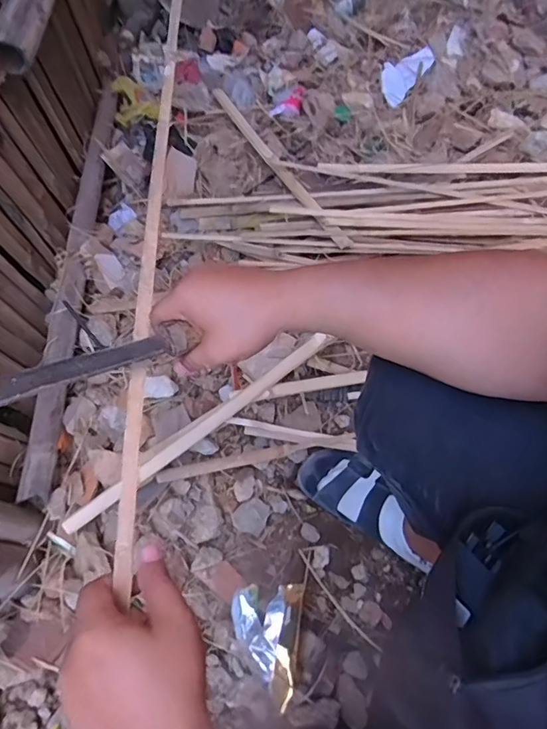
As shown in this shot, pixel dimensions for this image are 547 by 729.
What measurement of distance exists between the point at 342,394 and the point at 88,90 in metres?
0.893

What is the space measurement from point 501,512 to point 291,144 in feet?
2.946

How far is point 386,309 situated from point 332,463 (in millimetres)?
452

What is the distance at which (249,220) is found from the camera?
94.5 centimetres

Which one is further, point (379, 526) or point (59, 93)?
point (59, 93)

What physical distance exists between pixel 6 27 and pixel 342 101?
2.131 ft

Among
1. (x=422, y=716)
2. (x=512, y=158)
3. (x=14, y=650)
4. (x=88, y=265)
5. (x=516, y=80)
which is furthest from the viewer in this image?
(x=516, y=80)

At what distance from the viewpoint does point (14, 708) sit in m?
0.618

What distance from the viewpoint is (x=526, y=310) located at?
1.110 ft

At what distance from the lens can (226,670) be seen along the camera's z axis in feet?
2.140

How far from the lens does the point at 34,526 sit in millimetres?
698

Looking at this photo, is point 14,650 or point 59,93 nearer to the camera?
point 14,650

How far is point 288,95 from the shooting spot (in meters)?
1.049

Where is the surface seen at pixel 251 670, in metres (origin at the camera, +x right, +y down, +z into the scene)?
(-0.029, 0.413, 0.644)

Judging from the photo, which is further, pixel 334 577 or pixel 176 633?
pixel 334 577

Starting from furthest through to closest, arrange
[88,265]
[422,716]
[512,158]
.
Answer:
[512,158], [88,265], [422,716]

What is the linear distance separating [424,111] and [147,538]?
3.256ft

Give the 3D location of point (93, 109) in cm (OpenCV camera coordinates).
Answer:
(-41.3, -58.3, 109.7)

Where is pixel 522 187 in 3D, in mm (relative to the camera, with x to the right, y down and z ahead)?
(469, -334, 903)

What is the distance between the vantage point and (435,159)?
97.7cm

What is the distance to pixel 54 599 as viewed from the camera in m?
0.674

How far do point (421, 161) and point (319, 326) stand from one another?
756 millimetres

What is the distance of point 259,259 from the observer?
2.860ft
